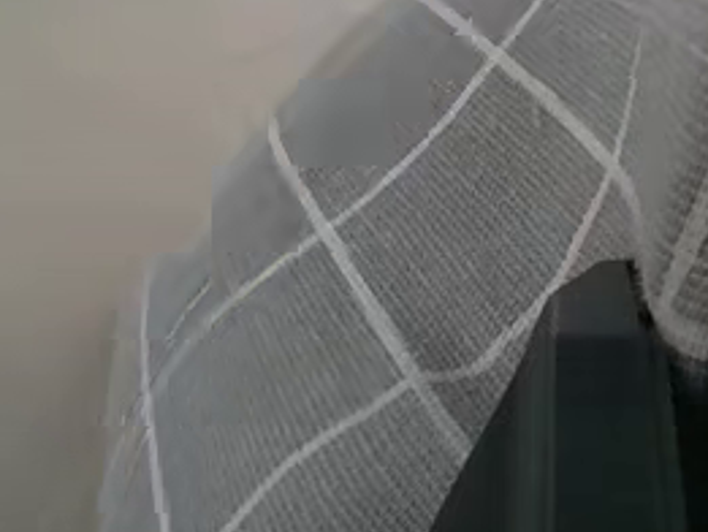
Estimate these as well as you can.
- Estimate the real-world distance between the grey plaid pouch at (x=394, y=291) and pixel (x=345, y=354). Tell me briefly.
- Roughly 0.009 meters in a straight line.
- Distance of the grey plaid pouch at (x=394, y=291) from the lens? Tell me briefly.
- It's 0.134 meters away.
- Distance of pixel (x=335, y=384) from the lens? Tell me briefly.
- It's roughly 0.130 meters from the lens.
- Depth of pixel (x=297, y=446) from the viewer? Tell me briefly.
- It's roughly 0.128 meters from the lens.
- Does pixel (x=367, y=85) fall at a range of less than 0.1 meters from the camera? Yes or no?
- No
- Less than 0.06 meters between the lens and pixel (x=345, y=354)? Yes or no?
- No
- So which is further, pixel (x=362, y=145) or pixel (x=600, y=479)? Tell me briefly.
- Pixel (x=362, y=145), by depth.
